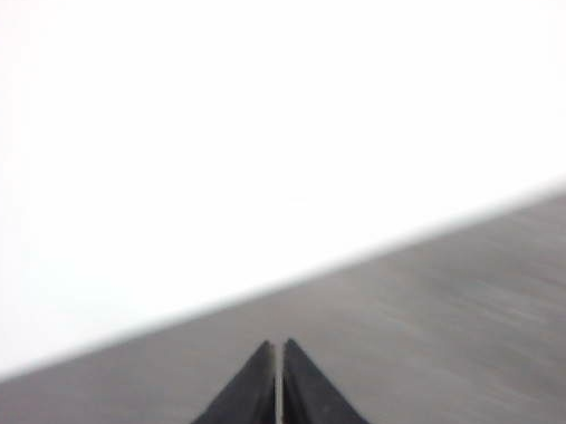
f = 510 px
Is it more than 1 m from the camera to the surface at x=277, y=148?
[A] No
[B] Yes
Answer: A
Tell me which of the surface at x=207, y=98 and the surface at x=500, y=217 is more distant from the lens.
[A] the surface at x=207, y=98
[B] the surface at x=500, y=217
Answer: B
Depth check: which is nearer the camera, the surface at x=362, y=84 or the surface at x=516, y=104?
[A] the surface at x=362, y=84
[B] the surface at x=516, y=104
Answer: A
Estimate the distance from the camera to the surface at x=19, y=26.
[A] 0.569 m
[B] 0.386 m
Answer: A
How far from the surface at x=516, y=104 is the surface at x=207, y=98?
[A] 0.584 m
[B] 0.355 m
Answer: A
What's the depth of the surface at x=239, y=202 in this frame?
[A] 2.331 m
[B] 0.752 m
[C] 1.599 m
[D] 1.096 m
Answer: B
Estimate, in the real 3D scene, the distance from the surface at x=239, y=202 to the surface at x=19, y=26.
[A] 1.250 m
[B] 0.532 m
[C] 0.816 m
[D] 0.348 m
Answer: D
